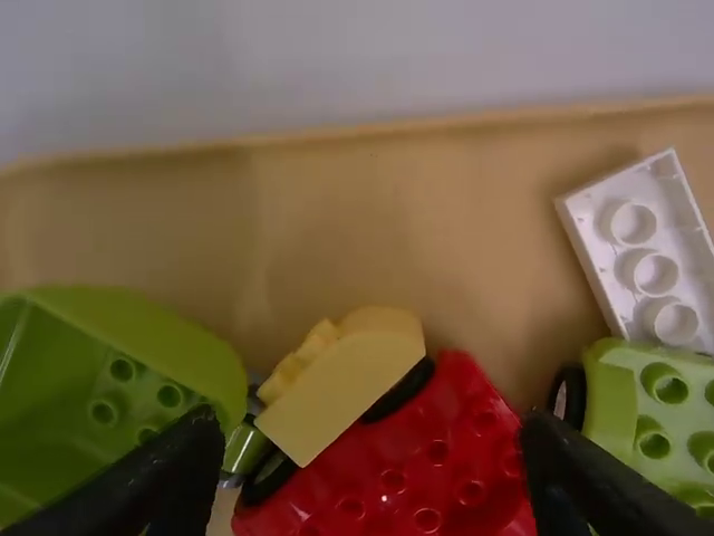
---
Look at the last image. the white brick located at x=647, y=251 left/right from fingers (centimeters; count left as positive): -7.9
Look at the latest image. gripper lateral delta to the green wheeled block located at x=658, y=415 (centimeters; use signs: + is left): -7.7
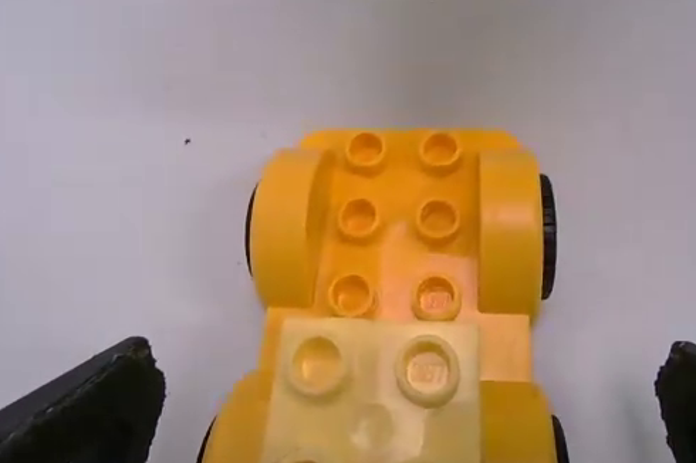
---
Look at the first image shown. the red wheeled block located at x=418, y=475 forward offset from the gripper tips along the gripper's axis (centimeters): 1.5
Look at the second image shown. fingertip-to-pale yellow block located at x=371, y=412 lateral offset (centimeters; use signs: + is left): 0.5
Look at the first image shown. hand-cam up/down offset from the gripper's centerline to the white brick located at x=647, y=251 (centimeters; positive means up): 2.4
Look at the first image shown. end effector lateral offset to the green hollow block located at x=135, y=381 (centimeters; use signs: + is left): 6.4
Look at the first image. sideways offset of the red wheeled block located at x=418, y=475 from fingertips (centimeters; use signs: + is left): -1.4
